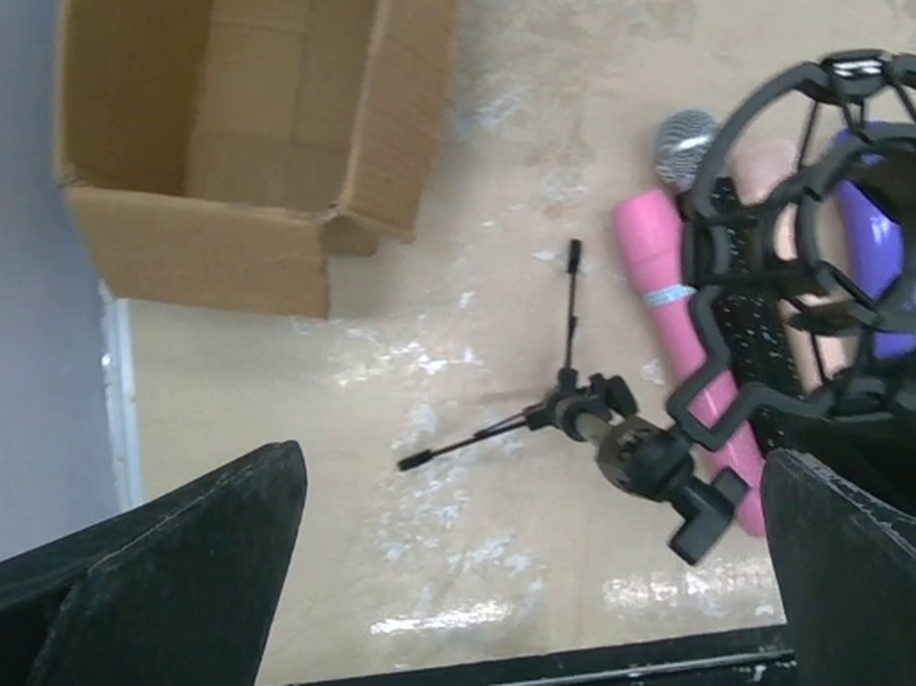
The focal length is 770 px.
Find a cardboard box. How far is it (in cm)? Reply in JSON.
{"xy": [257, 13], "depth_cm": 50.0}
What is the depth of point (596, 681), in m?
0.510
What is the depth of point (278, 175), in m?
0.497
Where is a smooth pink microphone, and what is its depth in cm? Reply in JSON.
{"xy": [646, 221], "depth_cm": 47.7}
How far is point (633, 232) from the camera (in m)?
0.479
